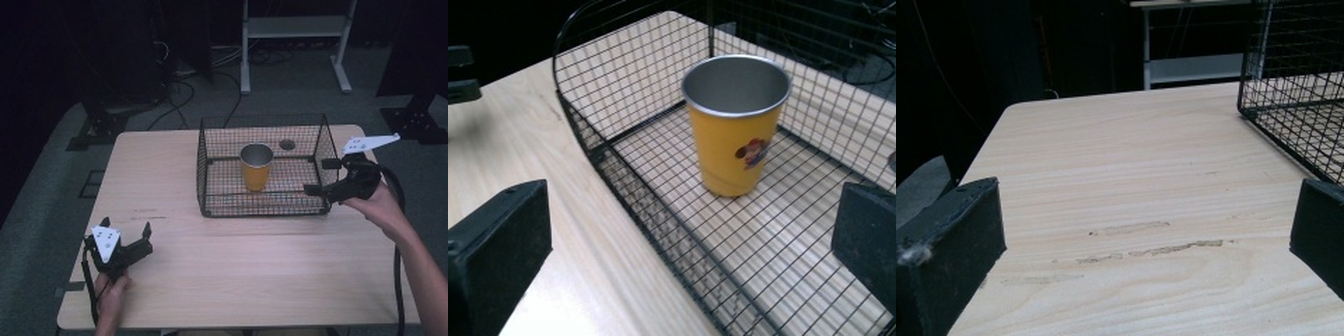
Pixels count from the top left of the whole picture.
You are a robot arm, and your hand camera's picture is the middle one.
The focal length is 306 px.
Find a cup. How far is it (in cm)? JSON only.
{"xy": [735, 133], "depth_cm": 23.0}
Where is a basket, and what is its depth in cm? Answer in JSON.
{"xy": [595, 149], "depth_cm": 37.2}
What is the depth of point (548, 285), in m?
0.274
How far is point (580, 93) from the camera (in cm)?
48.5
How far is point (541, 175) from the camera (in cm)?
37.0
